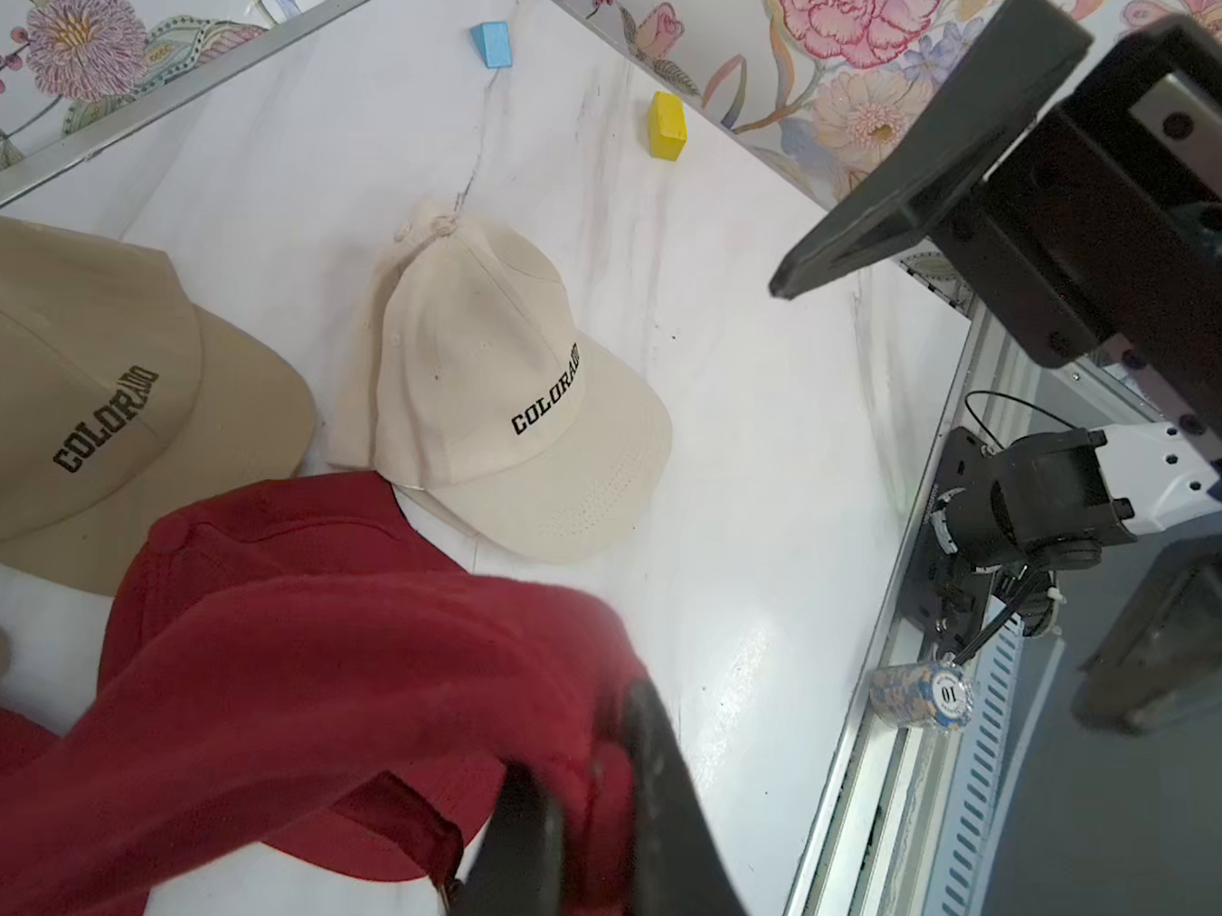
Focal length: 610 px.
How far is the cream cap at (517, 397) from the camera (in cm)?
42.2
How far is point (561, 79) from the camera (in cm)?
65.6
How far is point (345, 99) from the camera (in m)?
0.561
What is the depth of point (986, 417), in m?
0.627
